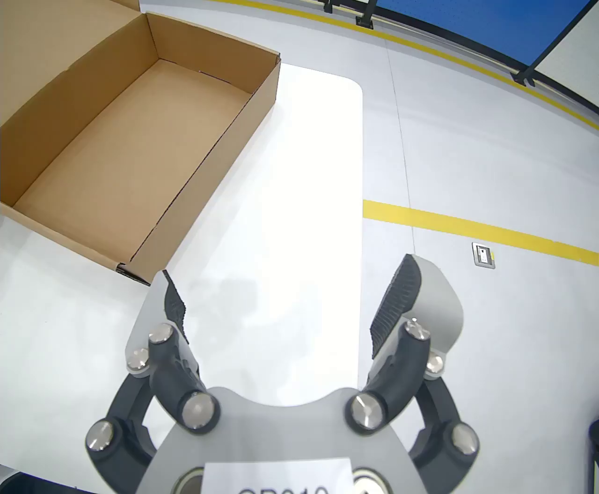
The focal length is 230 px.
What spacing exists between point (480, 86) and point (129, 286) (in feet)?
7.285

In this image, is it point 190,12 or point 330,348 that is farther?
point 190,12

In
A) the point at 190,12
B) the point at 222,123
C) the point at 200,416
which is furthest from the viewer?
the point at 190,12

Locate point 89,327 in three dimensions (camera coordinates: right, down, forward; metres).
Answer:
(-0.190, 0.082, 0.201)

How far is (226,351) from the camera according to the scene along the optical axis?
20.6 cm

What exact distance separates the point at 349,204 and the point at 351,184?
0.031m

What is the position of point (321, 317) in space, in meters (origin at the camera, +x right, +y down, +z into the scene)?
(0.028, 0.078, 0.225)

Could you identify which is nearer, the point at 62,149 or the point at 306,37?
the point at 62,149

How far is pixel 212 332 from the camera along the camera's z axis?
8.26 inches

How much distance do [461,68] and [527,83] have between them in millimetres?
676

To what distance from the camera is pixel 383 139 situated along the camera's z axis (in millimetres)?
1146

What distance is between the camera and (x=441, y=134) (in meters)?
1.220

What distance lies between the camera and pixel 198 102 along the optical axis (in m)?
0.312

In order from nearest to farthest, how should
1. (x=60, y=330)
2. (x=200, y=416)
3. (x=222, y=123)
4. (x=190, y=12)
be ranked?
1. (x=200, y=416)
2. (x=60, y=330)
3. (x=222, y=123)
4. (x=190, y=12)

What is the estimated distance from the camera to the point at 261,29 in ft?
4.450

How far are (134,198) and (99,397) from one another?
196 millimetres

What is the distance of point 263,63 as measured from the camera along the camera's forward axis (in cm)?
27.9

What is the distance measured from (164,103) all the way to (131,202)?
6.14 inches

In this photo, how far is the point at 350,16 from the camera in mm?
1495

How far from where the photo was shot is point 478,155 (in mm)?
1203

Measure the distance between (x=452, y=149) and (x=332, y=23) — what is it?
3.920 ft

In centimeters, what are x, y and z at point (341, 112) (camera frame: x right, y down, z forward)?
(7.2, -19.1, 33.2)

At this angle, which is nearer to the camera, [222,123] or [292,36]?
[222,123]
